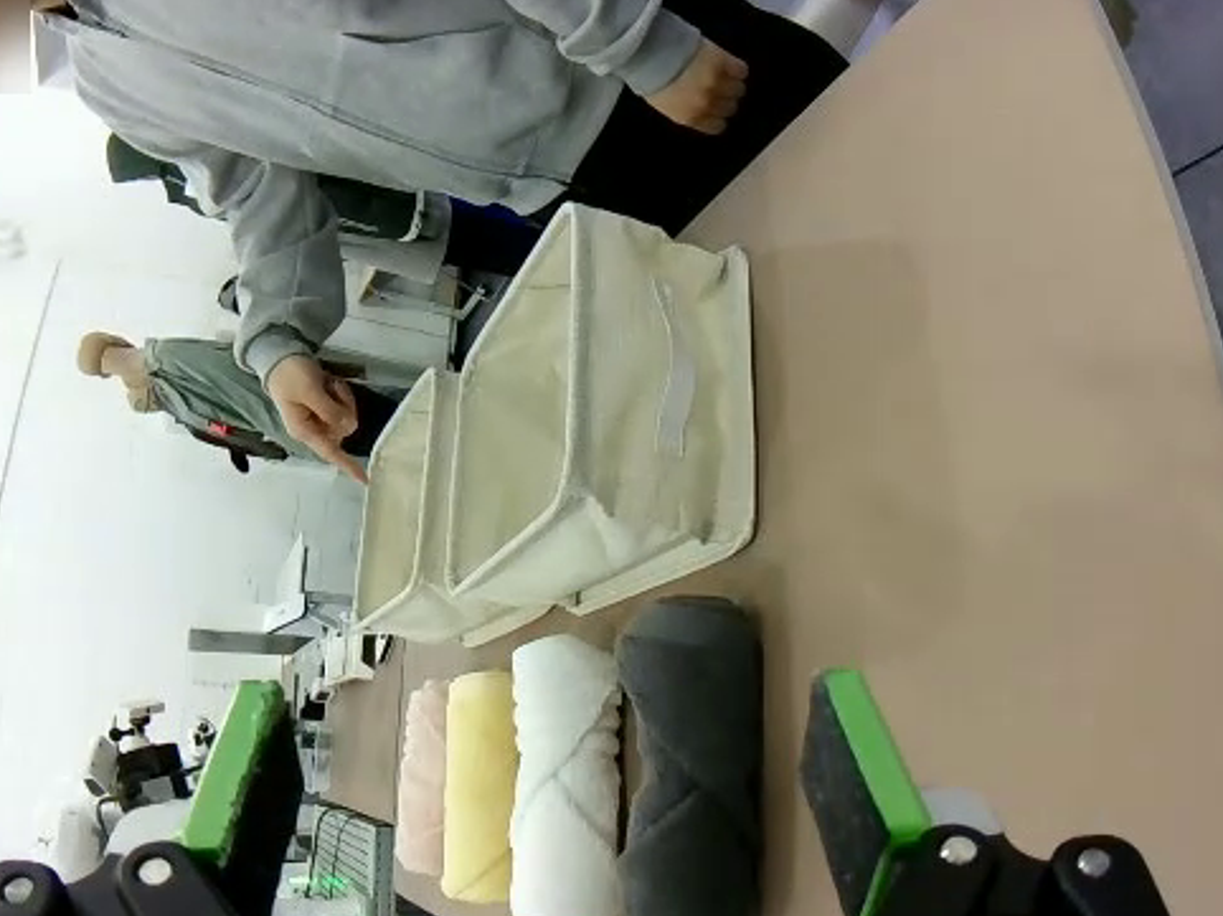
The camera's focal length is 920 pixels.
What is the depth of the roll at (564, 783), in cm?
66.3
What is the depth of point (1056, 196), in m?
0.376
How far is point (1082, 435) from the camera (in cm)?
34.9
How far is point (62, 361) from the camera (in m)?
5.581
